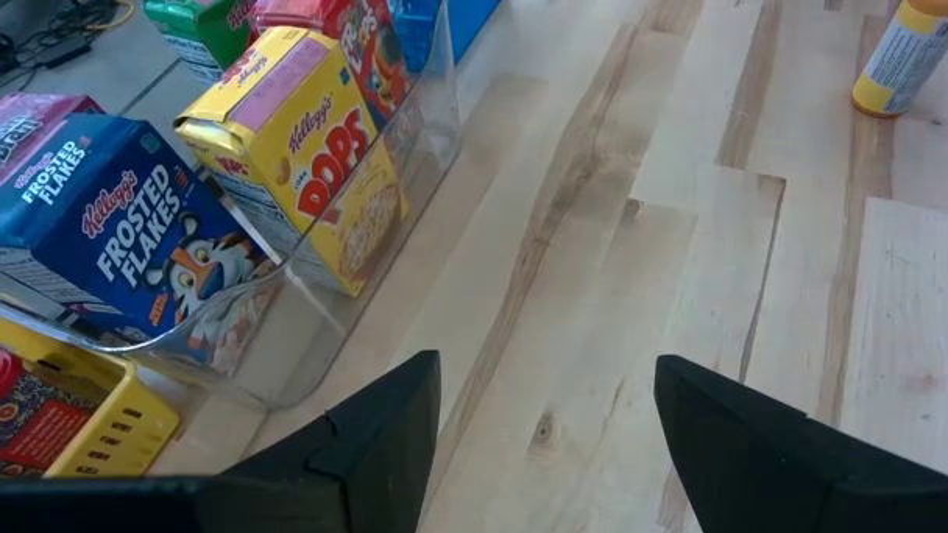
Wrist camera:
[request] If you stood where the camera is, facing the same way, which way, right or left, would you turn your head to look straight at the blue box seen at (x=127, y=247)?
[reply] left
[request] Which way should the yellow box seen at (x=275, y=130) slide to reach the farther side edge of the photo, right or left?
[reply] right
